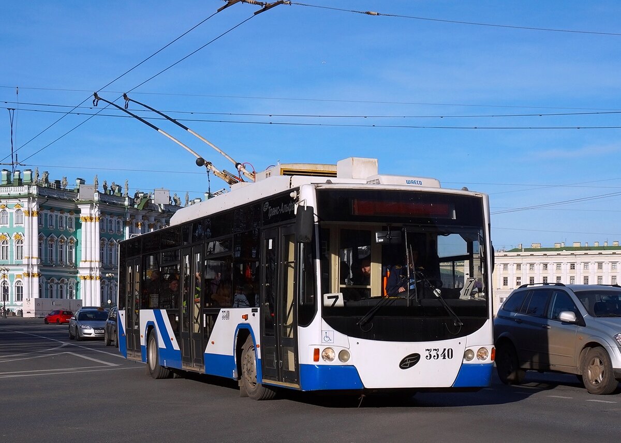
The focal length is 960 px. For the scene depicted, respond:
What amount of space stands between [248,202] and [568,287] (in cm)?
572

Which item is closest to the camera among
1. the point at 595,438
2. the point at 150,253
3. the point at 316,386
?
the point at 595,438

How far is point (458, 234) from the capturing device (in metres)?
12.5

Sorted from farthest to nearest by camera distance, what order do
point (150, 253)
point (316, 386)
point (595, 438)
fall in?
point (150, 253) > point (316, 386) > point (595, 438)

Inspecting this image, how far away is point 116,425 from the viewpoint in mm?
11469

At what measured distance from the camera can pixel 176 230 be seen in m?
17.8

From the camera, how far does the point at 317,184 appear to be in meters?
12.2

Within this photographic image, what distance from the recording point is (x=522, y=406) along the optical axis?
12977 mm

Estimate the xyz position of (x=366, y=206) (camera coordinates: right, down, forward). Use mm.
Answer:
(711, -192, 12258)

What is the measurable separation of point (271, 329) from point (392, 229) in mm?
2169

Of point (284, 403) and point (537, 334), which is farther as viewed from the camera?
point (537, 334)

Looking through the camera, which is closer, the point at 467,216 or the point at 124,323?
the point at 467,216

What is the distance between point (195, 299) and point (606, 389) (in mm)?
6794

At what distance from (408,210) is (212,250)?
4.37 m

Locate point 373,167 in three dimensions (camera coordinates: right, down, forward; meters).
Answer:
(0.91, -0.77, 13.77)

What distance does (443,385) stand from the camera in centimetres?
1218

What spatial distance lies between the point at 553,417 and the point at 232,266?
5410 mm

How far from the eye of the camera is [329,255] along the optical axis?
1191 centimetres

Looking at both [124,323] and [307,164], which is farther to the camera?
[124,323]

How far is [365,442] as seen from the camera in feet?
31.4

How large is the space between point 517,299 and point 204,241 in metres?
5.83

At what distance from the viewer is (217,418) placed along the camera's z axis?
1184 centimetres

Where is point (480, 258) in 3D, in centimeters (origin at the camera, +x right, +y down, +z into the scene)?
(224, 48, 1263)
